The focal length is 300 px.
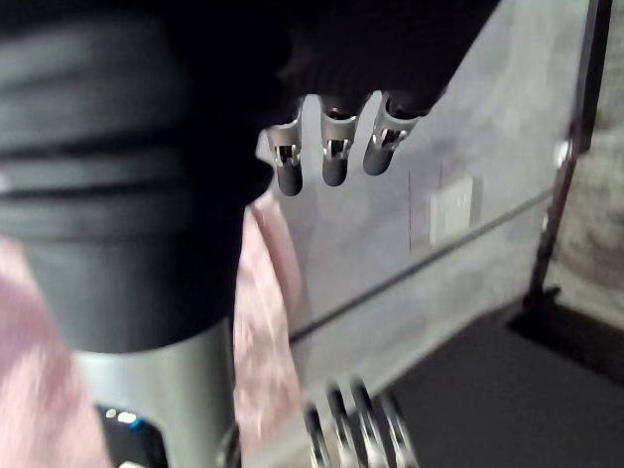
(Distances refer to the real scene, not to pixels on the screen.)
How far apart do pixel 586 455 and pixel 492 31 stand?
1.905 feet

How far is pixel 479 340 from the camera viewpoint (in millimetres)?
610

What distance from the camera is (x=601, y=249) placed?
0.606 meters

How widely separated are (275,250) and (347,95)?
0.243 m

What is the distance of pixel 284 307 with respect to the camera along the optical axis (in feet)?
1.095

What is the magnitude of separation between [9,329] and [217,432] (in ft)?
0.747

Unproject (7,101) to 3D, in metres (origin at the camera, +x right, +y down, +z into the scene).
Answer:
(-0.039, -0.017, 0.037)

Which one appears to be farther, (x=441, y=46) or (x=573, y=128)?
(x=573, y=128)

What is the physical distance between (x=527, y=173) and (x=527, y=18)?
0.244m

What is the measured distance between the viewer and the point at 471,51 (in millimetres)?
390

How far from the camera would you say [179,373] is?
0.219ft

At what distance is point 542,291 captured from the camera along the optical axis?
2.405 feet

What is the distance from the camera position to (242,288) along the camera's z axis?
0.982ft

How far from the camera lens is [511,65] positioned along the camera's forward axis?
0.444m

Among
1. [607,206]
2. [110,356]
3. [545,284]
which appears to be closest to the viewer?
[110,356]

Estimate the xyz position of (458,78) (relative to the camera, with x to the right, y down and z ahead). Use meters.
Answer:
(0.183, -0.194, 0.392)

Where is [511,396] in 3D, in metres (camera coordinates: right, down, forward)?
(0.327, 0.267, 0.498)

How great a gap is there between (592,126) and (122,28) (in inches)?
29.96

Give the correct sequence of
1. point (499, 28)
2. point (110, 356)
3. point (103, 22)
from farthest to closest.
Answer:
1. point (499, 28)
2. point (110, 356)
3. point (103, 22)

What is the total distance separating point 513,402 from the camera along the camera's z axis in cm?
48.9

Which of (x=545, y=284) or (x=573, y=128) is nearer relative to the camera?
(x=573, y=128)

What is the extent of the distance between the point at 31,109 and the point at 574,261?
0.856m

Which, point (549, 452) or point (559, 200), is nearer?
point (549, 452)
